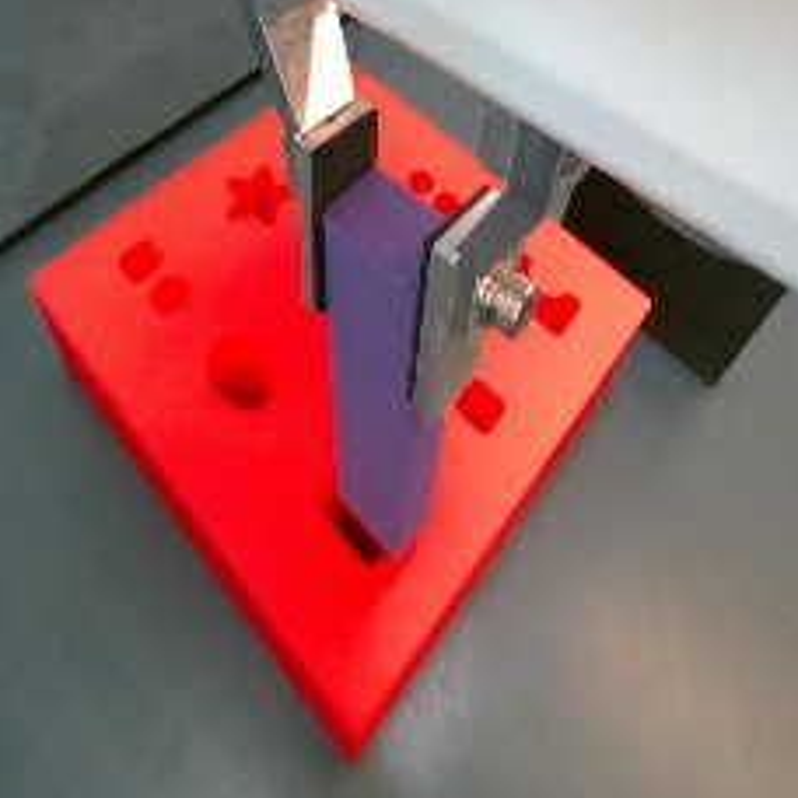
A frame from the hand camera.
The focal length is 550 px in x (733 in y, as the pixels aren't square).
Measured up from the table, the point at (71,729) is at 0.0 inches.
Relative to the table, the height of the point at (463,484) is 1.9 inches.
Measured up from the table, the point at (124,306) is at 1.9 inches.
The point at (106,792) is 0.0 inches above the table.
